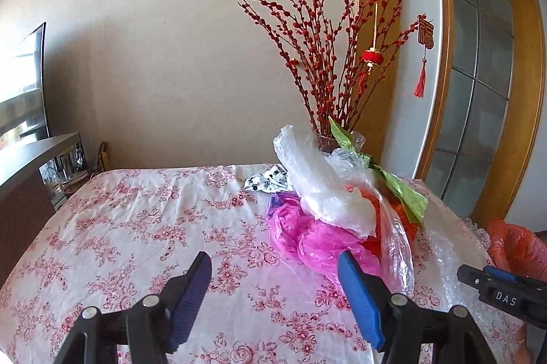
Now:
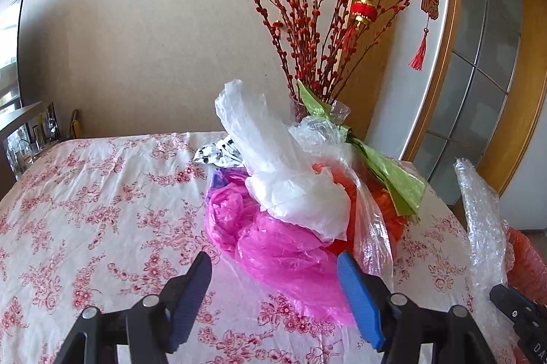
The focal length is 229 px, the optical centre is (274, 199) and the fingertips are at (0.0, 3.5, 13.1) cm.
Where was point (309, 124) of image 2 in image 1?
[339, 154]
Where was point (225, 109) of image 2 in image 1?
[283, 147]
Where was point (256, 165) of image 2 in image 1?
[308, 188]
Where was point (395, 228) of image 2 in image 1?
[410, 229]
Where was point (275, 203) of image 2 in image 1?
[326, 213]
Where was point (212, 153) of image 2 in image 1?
[261, 181]
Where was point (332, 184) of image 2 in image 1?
[361, 198]
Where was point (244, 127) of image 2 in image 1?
[298, 161]
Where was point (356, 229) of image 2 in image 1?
[381, 231]
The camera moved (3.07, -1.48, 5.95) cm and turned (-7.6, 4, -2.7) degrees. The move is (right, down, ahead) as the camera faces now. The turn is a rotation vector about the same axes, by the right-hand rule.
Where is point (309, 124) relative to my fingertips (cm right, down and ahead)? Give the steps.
Same point in image 1: (339, 154)
Lens distortion: small
Without the rotation = (339, 154) rotated by (7.6, -4, 2.7) degrees = (327, 125)
Parallax in x = 327 - 309 = 18 px
Pixels from centre = 327 - 274 = 53 px
Depth = (focal length * move right - pixels from centre * move ahead) / parallax = (229 * 3.07 - 53 * 5.95) / 18 = (703.03 - 315.35) / 18 = 387.68 / 18 = 21.5 cm
Right of the camera ≈ 3.4 cm
Down from the camera ≈ -7.4 cm
Offset = (right, down, depth) - fingertips = (3.4, -7.4, 21.5) - (0.0, 3.5, 13.1) = (3.4, -10.9, 8.4) cm
Is that point where the fingertips would close? no
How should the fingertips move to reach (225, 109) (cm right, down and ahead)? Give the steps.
Same point in image 1: (283, 147)
Lens distortion: small
Without the rotation = (283, 147) rotated by (7.6, -4, 2.7) degrees = (270, 114)
Parallax in x = 270 - 225 = 45 px
Pixels from centre = 270 - 274 = -4 px
Depth = (focal length * move right - pixels from centre * move ahead) / parallax = (229 * 3.07 - (-4) * 5.95) / 45 = (703.03 - (-23.8)) / 45 = 726.83 / 45 = 16.2 cm
Right of the camera ≈ -3.7 cm
Down from the camera ≈ -6.8 cm
Offset = (right, down, depth) - fingertips = (-3.7, -6.8, 16.2) - (0.0, 3.5, 13.1) = (-3.7, -10.3, 3.1) cm
Is that point where the fingertips would close? no
